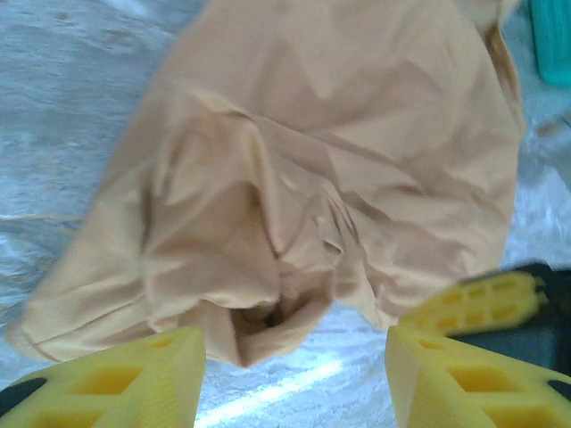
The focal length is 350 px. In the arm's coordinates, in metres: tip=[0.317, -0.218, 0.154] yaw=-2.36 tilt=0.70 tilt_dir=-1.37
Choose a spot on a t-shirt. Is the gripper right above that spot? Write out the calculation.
T-shirt: at (339, 160)
Where the gripper would land: (230, 311)
Error right in the picture ~ 0.087 m
Error up in the picture ~ 0.090 m
Picture right, in the arm's axes = (cos(yaw), sin(yaw)) = (cos(-2.36), sin(-2.36)) = (-0.710, -0.704)
Picture up, in the arm's axes = (-sin(yaw), cos(yaw)) = (0.704, -0.710)
Move = error right * picture right + error up * picture up = 0.087 * (-0.710, -0.704) + 0.090 * (0.704, -0.710) = (0.002, -0.125) m
Target = tip + move = (0.317, -0.218) + (0.002, -0.125) = (0.319, -0.343) m
Distance to move = sqrt(0.002**2 + (-0.125)**2) = 0.125 m
Lined up (within 0.02 m)? 0.125 >= 0.02, so no
